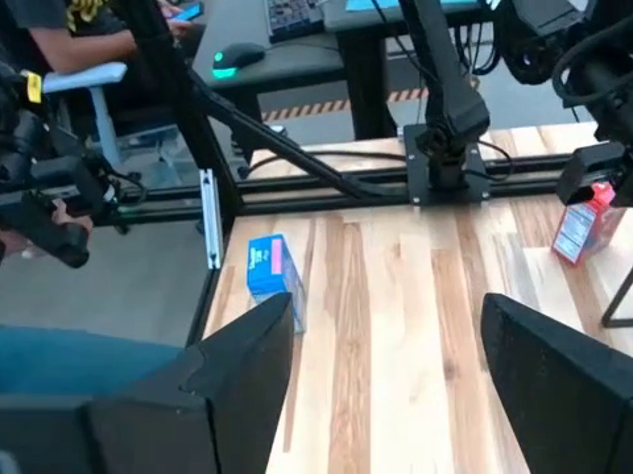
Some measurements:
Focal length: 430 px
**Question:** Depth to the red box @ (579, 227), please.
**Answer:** 515mm.

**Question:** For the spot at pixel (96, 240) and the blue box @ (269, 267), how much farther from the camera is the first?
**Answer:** 1596mm.

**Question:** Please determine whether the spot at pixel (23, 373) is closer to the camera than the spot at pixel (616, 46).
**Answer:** Nope.

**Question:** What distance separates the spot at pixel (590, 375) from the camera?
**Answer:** 61mm.

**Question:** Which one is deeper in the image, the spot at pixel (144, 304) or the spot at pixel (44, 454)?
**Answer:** The spot at pixel (144, 304).

